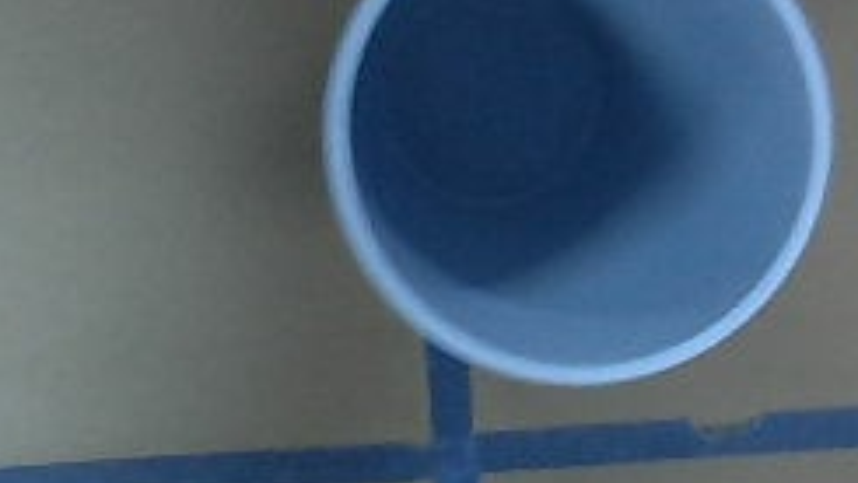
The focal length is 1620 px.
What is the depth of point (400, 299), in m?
0.258
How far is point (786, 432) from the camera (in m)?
0.369
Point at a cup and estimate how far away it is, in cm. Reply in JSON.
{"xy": [576, 99], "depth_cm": 35.0}
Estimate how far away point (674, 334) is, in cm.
26.4
